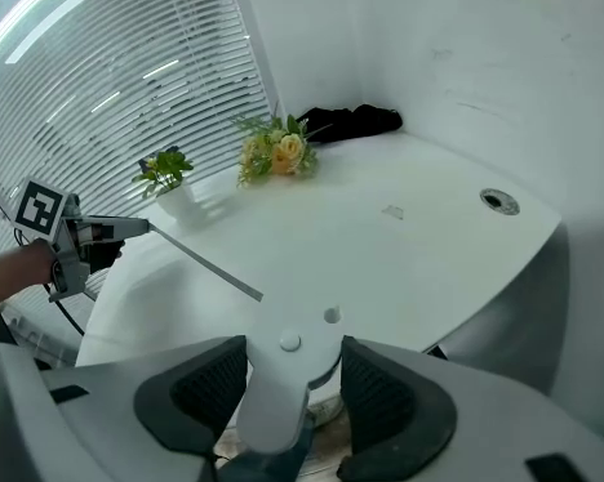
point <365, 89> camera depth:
501 mm.
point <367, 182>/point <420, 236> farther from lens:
Point <367, 182>.
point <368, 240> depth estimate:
228 mm.
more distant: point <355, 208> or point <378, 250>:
Point <355, 208>.
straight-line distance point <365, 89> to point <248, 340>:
700 mm.
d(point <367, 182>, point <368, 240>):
138 mm.
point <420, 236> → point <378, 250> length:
56 mm.
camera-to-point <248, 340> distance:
97 mm.
